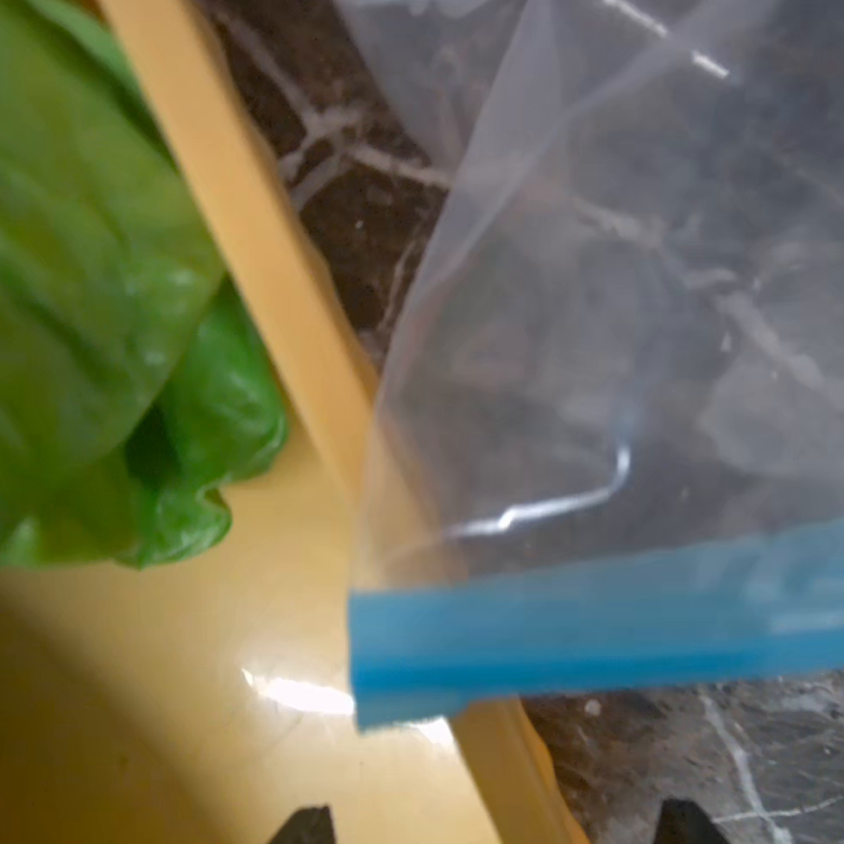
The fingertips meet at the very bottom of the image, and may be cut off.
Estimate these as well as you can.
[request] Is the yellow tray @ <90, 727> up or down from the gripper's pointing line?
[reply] It's down in the gripper's frame.
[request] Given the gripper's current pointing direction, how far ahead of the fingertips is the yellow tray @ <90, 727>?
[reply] Roughly 4.8 centimetres.
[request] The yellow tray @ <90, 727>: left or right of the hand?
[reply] For the yellow tray @ <90, 727>, it's left.
